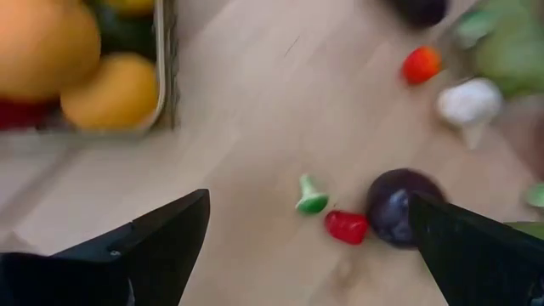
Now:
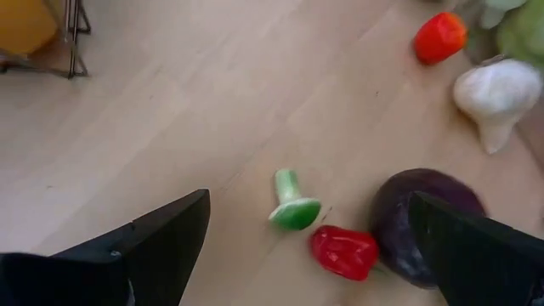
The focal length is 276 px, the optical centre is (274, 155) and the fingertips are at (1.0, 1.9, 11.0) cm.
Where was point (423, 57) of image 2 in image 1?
[410, 80]
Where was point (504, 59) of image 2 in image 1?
[471, 79]
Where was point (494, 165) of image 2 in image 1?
[474, 158]
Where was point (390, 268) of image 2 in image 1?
[379, 236]
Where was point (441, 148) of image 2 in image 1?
[428, 148]
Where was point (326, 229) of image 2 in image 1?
[334, 212]
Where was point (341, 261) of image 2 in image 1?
[343, 233]
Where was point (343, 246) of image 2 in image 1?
[345, 223]
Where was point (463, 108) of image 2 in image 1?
[442, 118]
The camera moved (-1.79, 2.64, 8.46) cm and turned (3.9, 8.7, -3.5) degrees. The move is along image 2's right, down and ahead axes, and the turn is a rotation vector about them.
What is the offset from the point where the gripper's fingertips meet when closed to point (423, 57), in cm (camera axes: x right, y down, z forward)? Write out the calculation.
Match in image 1: (410, 80)
Lens distortion: small
With the camera's turn undone = (410, 80) rotated by (-3.9, -8.7, 3.5) degrees = (363, 110)
Shift in x = 363 - 423 = -60 px
Pixels from centre = 363 - 274 = 89 px
Depth = (focal length * move right - pixels from centre * move ahead) / shift = (276 * (-1.79) - 89 * 8.46) / (-60) = (-494.04 - 752.94) / (-60) = -1246.98 / (-60) = 20.8 cm
Right of the camera ≈ 11.4 cm
Down from the camera ≈ -7.5 cm
From the fingertips = (right, down, depth) - fingertips = (11.4, -7.5, 20.8) - (1.0, 1.9, 11.0) = (10.4, -9.4, 9.8) cm
Between the fingers? no
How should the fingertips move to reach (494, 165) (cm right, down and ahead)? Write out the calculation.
Match in image 1: (474, 158)
Lens distortion: small
With the camera's turn undone = (474, 158) rotated by (-3.9, -8.7, 3.5) degrees = (416, 186)
Shift in x = 416 - 494 = -78 px
Pixels from centre = 416 - 274 = 142 px
Depth = (focal length * move right - pixels from centre * move ahead) / shift = (276 * (-1.79) - 142 * 8.46) / (-78) = (-494.04 - 1201.32) / (-78) = -1695.36 / (-78) = 21.7 cm
Right of the camera ≈ 17.5 cm
Down from the camera ≈ 0.7 cm
From the fingertips = (right, down, depth) - fingertips = (17.5, 0.7, 21.7) - (1.0, 1.9, 11.0) = (16.5, -1.2, 10.7) cm
Between the fingers? no
